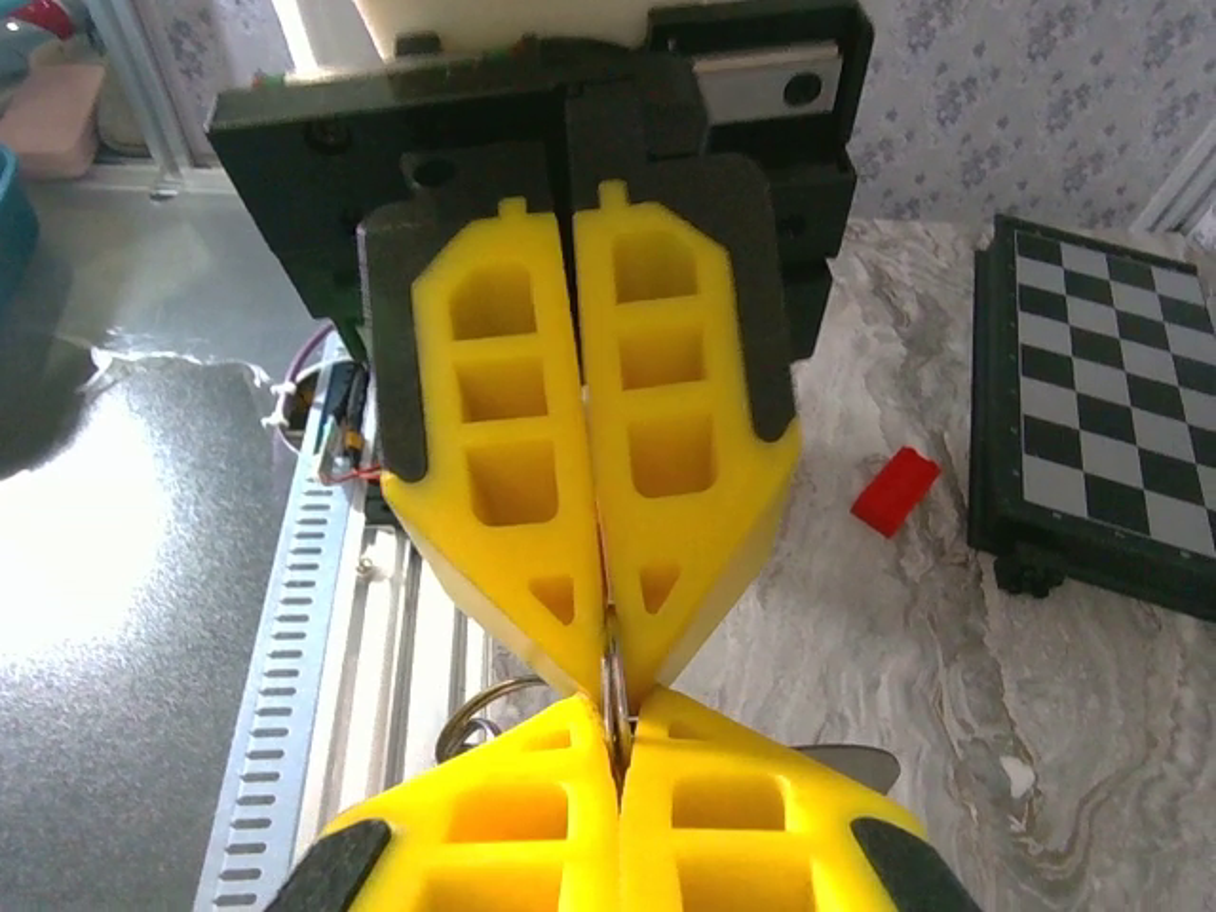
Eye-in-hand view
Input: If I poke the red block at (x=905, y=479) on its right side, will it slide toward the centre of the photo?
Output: yes
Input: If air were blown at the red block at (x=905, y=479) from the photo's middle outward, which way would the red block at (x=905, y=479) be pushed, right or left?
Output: right
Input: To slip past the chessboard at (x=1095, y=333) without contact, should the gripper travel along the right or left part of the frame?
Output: left
